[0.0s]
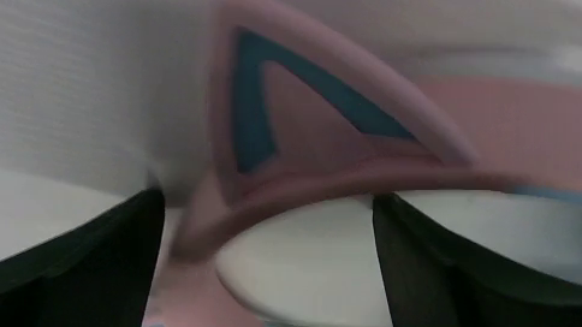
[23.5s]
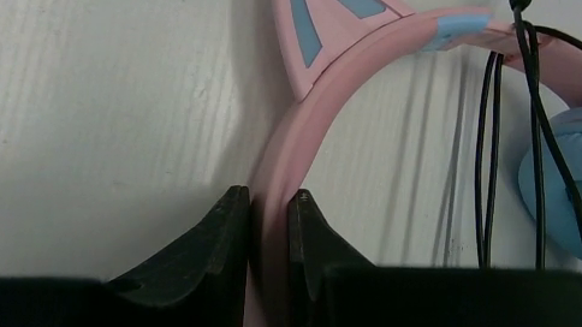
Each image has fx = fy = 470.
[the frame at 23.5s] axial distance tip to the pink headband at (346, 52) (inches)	1.1
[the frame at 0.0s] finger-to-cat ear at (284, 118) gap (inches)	2.1
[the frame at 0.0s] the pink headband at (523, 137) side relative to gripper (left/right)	right
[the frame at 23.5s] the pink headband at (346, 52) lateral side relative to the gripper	right
